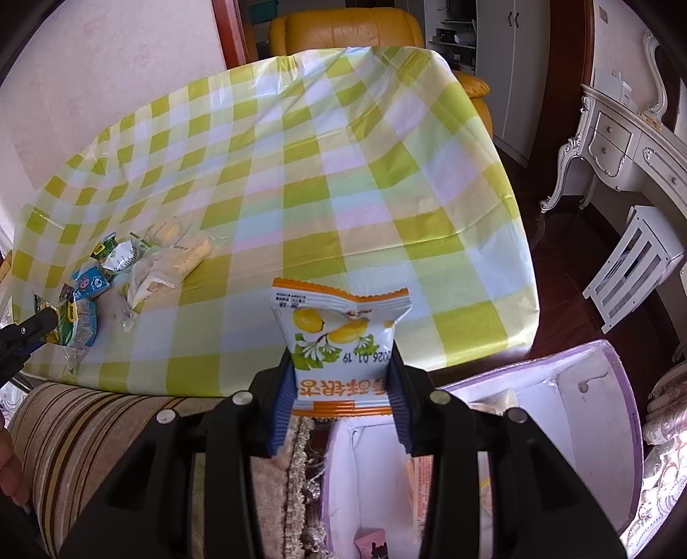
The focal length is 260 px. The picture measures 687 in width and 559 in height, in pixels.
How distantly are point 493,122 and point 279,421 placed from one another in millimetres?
2279

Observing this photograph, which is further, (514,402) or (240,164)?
(240,164)

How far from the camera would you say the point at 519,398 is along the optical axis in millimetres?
254

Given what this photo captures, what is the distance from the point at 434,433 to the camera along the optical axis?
6.6cm

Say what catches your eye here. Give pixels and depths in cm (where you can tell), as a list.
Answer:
- white packet (338,344): 10.3 cm
- striped sofa (86,430)
- open lilac box (592,387)

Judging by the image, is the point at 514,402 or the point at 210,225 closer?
the point at 514,402

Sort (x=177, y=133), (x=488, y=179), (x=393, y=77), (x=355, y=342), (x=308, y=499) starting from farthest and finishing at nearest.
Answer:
1. (x=177, y=133)
2. (x=393, y=77)
3. (x=488, y=179)
4. (x=308, y=499)
5. (x=355, y=342)

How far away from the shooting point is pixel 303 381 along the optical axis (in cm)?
10.3

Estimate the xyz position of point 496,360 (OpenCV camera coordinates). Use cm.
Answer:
(12.6, 6.3, 18.5)

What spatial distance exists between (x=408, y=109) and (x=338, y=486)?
0.415 metres

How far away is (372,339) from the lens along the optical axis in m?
0.103

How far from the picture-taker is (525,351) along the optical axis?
0.617 ft

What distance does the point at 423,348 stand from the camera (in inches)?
7.06

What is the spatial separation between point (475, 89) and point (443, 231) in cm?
96.7

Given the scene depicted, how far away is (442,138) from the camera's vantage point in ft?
0.795

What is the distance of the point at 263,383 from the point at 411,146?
297 mm

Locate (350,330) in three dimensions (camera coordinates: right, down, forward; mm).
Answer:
(3, 19, 102)

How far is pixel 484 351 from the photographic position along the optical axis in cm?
17.6
